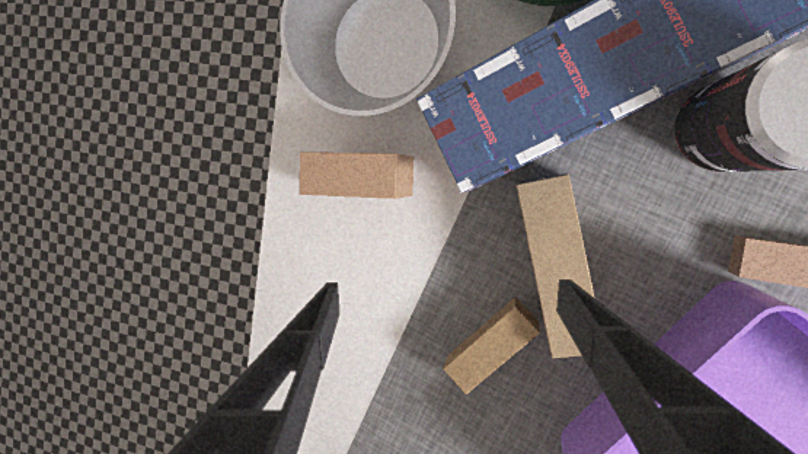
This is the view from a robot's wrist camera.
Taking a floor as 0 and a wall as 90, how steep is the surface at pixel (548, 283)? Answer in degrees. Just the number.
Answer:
0
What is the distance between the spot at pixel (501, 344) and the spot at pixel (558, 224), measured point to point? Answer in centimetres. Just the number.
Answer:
10.7
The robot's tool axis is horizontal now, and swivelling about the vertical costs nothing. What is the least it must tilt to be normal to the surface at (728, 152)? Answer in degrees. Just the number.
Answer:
0
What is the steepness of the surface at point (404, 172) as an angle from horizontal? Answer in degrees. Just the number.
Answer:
90
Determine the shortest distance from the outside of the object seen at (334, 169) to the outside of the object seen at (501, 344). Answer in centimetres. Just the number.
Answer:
12.3
